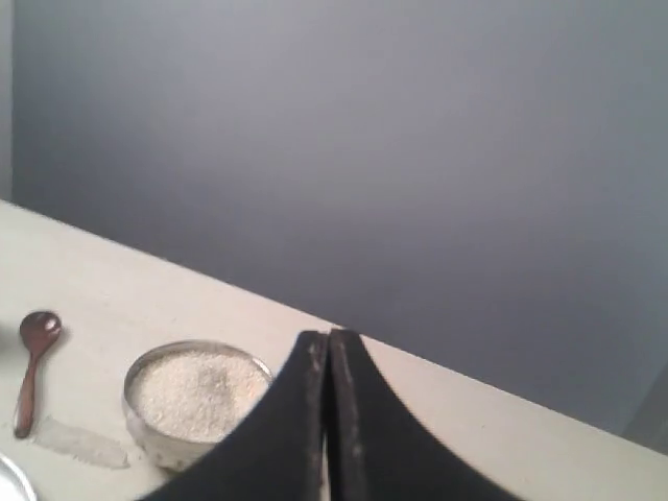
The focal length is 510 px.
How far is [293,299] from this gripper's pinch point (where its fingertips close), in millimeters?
998

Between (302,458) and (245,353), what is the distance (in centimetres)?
48.5

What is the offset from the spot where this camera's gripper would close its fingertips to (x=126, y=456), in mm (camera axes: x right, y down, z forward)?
(-181, 170, 339)

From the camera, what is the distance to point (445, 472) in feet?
0.22

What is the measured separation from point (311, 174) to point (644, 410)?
2.562 ft

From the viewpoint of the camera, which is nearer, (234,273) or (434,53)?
(434,53)

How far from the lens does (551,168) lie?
0.89 metres

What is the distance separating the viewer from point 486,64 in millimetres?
864

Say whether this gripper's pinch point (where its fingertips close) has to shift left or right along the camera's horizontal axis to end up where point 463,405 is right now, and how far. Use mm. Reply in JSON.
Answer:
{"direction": "right", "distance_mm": 169}

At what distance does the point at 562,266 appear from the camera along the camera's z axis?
0.94 m

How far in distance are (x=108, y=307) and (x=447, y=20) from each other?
2.234 feet

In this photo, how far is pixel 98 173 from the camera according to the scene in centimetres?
115.7

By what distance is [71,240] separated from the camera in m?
0.79

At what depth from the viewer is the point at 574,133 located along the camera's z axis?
2.833ft

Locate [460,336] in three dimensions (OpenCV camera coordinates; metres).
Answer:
(0.257, 0.216, 1.030)

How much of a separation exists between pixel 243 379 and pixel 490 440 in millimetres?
309

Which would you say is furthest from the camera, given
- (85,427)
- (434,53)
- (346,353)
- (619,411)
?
(619,411)

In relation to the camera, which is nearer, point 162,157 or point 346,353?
point 346,353

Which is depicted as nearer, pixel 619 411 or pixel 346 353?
pixel 346 353

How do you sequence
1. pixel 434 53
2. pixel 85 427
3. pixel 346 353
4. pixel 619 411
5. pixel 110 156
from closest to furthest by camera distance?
pixel 346 353 → pixel 85 427 → pixel 434 53 → pixel 619 411 → pixel 110 156

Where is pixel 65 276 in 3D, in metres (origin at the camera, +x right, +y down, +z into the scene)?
(-0.360, 0.064, 0.699)

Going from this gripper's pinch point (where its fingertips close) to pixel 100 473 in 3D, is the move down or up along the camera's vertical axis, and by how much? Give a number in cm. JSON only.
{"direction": "down", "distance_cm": 17.4}

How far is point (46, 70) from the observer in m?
1.11

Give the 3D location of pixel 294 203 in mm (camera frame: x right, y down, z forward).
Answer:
(-75, -51, 1033)

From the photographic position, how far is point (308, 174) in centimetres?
100.7

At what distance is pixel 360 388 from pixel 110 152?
1.17 metres

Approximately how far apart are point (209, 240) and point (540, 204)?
67.1 cm
